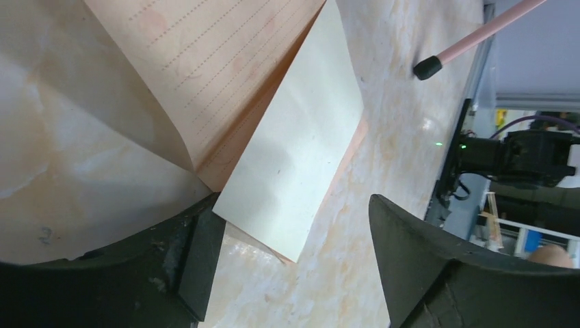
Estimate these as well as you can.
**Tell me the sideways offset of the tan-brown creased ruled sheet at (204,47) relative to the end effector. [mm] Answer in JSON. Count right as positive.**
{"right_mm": -41}

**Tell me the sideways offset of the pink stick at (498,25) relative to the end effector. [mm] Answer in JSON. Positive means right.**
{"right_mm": 208}

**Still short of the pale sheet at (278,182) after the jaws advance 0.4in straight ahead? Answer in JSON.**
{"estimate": true}

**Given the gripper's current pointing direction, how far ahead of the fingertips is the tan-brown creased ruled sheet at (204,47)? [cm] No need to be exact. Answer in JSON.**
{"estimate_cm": 4}

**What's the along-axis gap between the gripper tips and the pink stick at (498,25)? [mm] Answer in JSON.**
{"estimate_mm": 221}

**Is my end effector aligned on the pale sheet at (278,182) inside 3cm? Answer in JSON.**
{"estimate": true}

